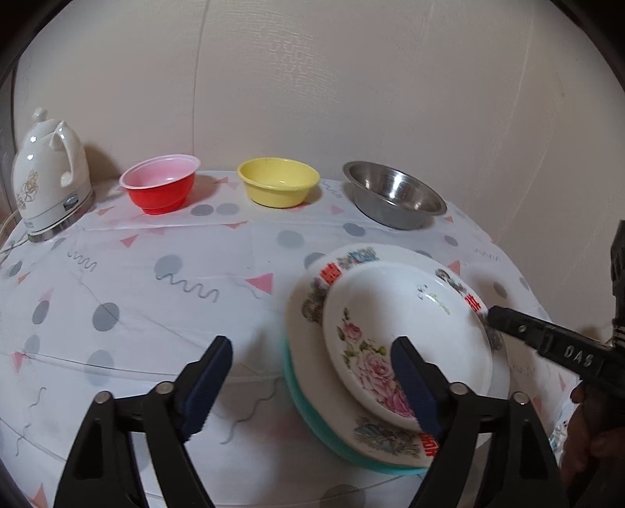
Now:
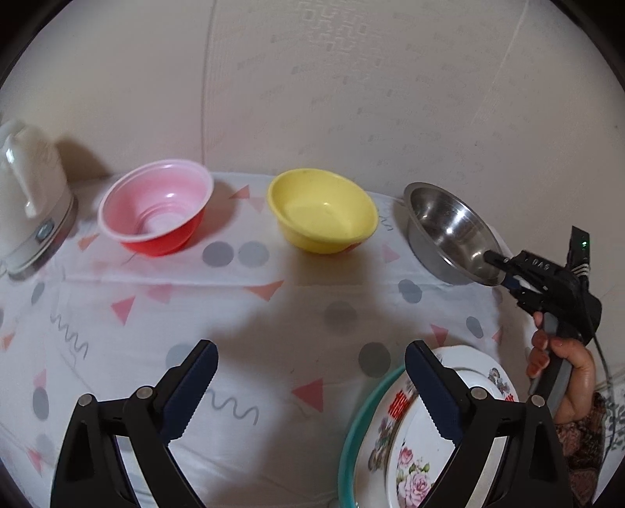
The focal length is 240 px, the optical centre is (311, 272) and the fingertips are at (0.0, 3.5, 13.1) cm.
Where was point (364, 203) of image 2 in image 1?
[310, 172]
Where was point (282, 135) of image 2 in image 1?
[250, 139]
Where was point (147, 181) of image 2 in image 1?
[152, 170]
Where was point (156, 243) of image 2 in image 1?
[158, 195]
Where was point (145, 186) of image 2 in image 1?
[150, 173]
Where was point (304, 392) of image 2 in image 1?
[256, 281]
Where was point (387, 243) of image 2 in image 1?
[335, 204]
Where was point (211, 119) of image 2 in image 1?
[198, 130]
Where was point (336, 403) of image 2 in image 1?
[283, 289]
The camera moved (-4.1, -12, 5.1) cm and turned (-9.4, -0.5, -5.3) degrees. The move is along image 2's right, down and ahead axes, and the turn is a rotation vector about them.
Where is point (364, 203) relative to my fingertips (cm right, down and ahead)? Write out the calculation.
In image 1: (310, 172)
Lens distortion: small
Without the rotation = (310, 172) rotated by (9.4, 0.5, 5.3) degrees = (324, 122)
Parallax in y = 122 - 203 = -81 px
Pixels from centre = 122 - 272 = -150 px
Depth = (focal length · move down - pixels from centre · move ahead) / parallax = (240 · (-12) - (-150) · 5.1) / (-81) = (-2880 - (-765)) / (-81) = -2115 / (-81) = 26.1 cm
Right of the camera ≈ 6.1 cm
Down from the camera ≈ -7.8 cm
Offset = (right, down, depth) - fingertips = (6.1, -7.8, 26.1) - (0.0, 3.5, 13.1) = (6.1, -11.3, 13.0) cm
Is that point where the fingertips would close? no
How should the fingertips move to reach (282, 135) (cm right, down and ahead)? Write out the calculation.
In image 1: (250, 139)
Lens distortion: too large to triangulate
Depth ≈ 27.0 cm
Right of the camera ≈ -3.6 cm
Down from the camera ≈ -17.4 cm
Offset = (right, down, depth) - fingertips = (-3.6, -17.4, 27.0) - (0.0, 3.5, 13.1) = (-3.6, -20.9, 13.9) cm
Is that point where the fingertips would close? no
